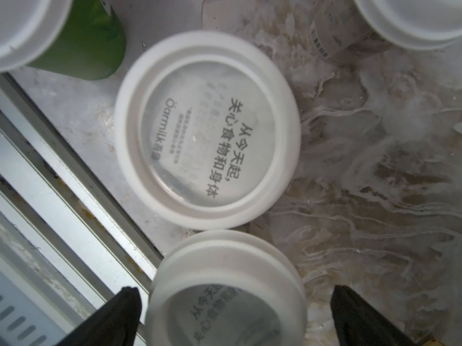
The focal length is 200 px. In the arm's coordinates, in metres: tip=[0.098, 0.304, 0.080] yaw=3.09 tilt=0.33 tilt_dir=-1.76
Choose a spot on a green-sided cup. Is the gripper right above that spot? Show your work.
Green-sided cup: pixel (82, 41)
Going straight down, the gripper lands at: (234, 237)
Gap right in the image ≈ -0.072 m
Gap up in the image ≈ 0.109 m
Image right, in the arm's axes = (cos(yaw), sin(yaw)) = (cos(3.09), sin(3.09)) = (-0.999, 0.052)
Image up, in the arm's axes = (-sin(yaw), cos(yaw)) = (-0.052, -0.999)
Move = gap right * image right + gap up * image up = -0.072 * (-0.999, 0.052) + 0.109 * (-0.052, -0.999) = (0.066, -0.113) m
New position = tip + move = (0.098, 0.304) + (0.066, -0.113) = (0.164, 0.191) m
Length of the move = sqrt(0.066^2 + (-0.113)^2) = 0.131 m
Lined up (within 0.02 m)? 0.131 >= 0.02, so no
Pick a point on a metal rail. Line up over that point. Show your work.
Metal rail: pixel (45, 194)
Going straight down, the gripper lands at: (234, 237)
Gap right in the image ≈ -0.136 m
Gap up in the image ≈ 0.034 m
Image right, in the arm's axes = (cos(yaw), sin(yaw)) = (cos(3.09), sin(3.09)) = (-0.999, 0.052)
Image up, in the arm's axes = (-sin(yaw), cos(yaw)) = (-0.052, -0.999)
Move = gap right * image right + gap up * image up = -0.136 * (-0.999, 0.052) + 0.034 * (-0.052, -0.999) = (0.134, -0.041) m
New position = tip + move = (0.098, 0.304) + (0.134, -0.041) = (0.232, 0.263) m
Length of the move = sqrt(0.134^2 + (-0.041)^2) = 0.140 m
Lined up before the move (within 0.02 m)? 0.140 >= 0.02, so no
